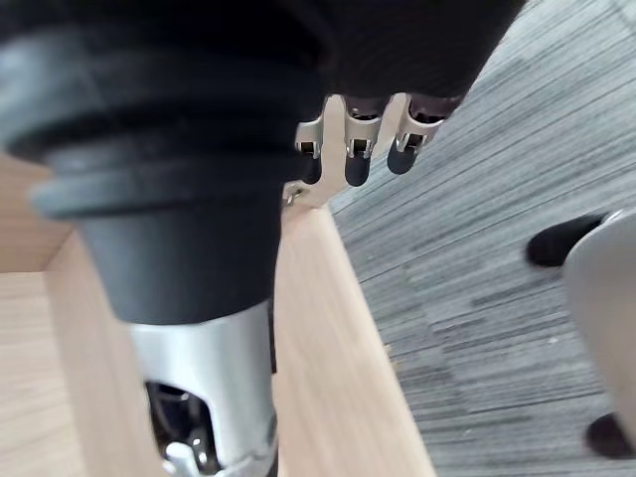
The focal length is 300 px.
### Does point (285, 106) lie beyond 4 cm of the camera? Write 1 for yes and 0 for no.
1

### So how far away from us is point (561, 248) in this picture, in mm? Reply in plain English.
Along the camera's viewing axis, point (561, 248) is 465 mm out.

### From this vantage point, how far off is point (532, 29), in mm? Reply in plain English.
In this image, the depth of point (532, 29) is roughly 497 mm.

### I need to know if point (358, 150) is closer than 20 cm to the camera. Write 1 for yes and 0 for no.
1

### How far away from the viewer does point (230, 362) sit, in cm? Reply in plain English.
Along the camera's viewing axis, point (230, 362) is 7 cm out.

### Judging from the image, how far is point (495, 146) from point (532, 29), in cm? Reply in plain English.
The segment joining point (495, 146) and point (532, 29) has a length of 20 cm.

